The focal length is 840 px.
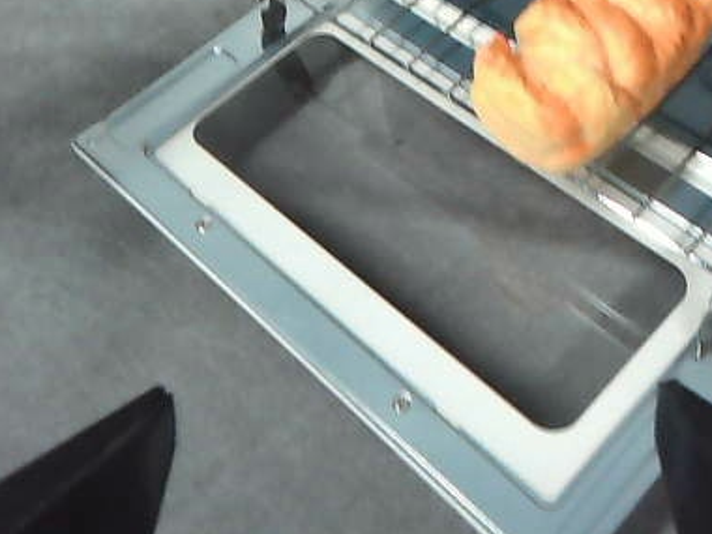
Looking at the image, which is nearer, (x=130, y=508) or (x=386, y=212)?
(x=130, y=508)

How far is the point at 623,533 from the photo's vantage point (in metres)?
0.326

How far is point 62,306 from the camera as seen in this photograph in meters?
0.410

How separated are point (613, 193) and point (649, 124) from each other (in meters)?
0.036

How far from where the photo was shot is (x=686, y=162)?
0.334 meters

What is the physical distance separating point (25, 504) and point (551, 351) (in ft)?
0.969

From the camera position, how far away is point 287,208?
41.9 centimetres

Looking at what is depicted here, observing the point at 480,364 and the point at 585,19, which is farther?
the point at 480,364

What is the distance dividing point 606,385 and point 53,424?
237 mm

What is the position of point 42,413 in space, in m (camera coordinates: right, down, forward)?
(-0.136, 0.063, 0.384)

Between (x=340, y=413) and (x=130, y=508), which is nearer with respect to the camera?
(x=130, y=508)

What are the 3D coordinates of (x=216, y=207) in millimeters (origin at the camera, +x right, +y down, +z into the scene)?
(-63, -28, 389)

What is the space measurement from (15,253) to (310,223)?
14.5cm

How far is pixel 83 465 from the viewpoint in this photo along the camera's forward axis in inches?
3.93

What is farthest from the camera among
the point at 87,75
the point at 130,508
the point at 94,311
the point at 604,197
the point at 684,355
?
the point at 87,75

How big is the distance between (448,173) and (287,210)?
8.2cm

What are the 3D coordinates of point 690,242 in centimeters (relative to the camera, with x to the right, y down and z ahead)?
(13.8, -1.0, 34.1)

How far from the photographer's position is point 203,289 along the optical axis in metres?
0.405

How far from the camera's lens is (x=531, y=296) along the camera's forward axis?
37.5cm

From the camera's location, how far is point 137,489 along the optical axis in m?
0.112

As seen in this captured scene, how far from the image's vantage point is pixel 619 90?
0.288 m

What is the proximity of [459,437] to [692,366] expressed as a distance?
0.095 m

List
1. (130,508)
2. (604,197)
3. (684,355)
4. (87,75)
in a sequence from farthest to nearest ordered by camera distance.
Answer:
(87,75)
(604,197)
(684,355)
(130,508)
